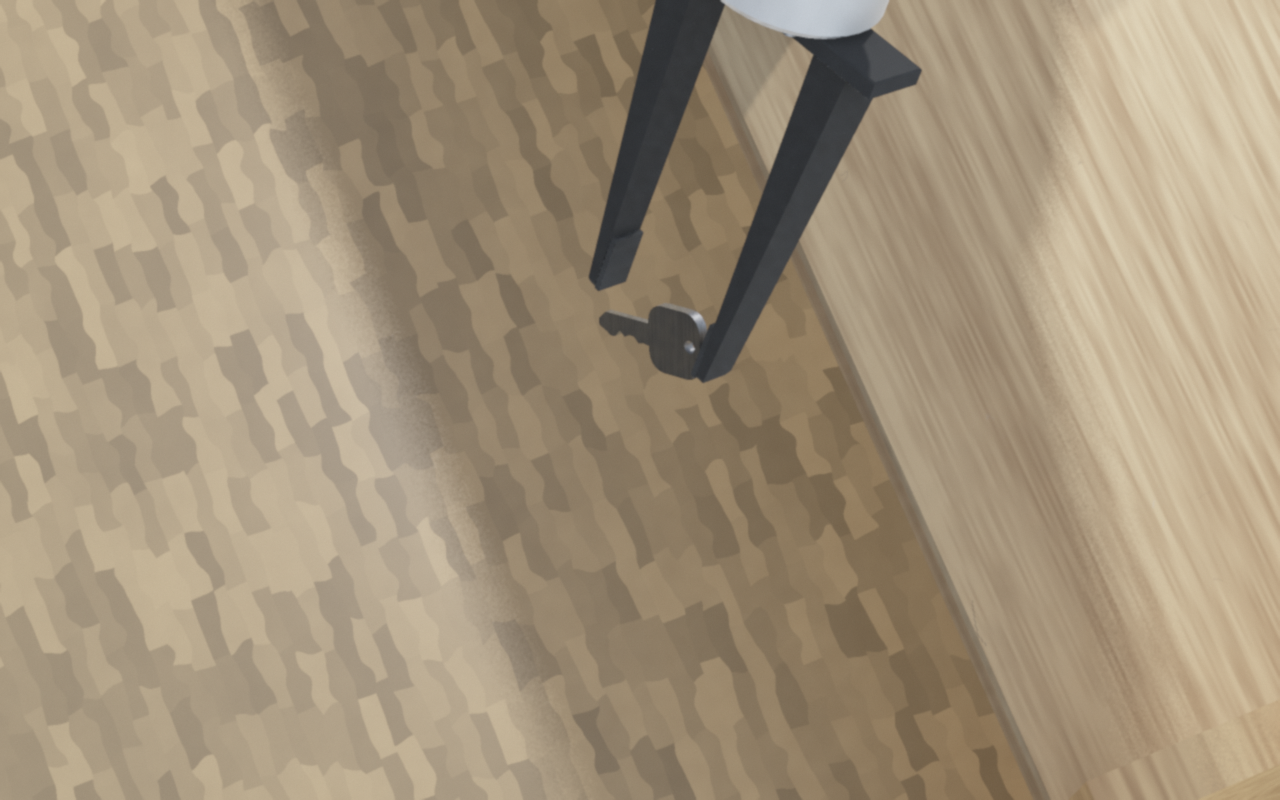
the camera and the point at (630,574) more than 3 m apart? Answer yes or no. -> No
Can you tell how far the key at (663,335) is from the camera? -> About 1.01 m
The point at (630,574) from the key at (663,335), distance? -> About 1.02 m
Is the point at (619,222) less than 2 m out from the lens? Answer yes or no. -> Yes
Can you tell how far the point at (835,91) is from the camera? -> About 0.93 m
Tell me whether the point at (628,120) is closer to the camera than the point at (784,799). Answer yes or no. -> Yes
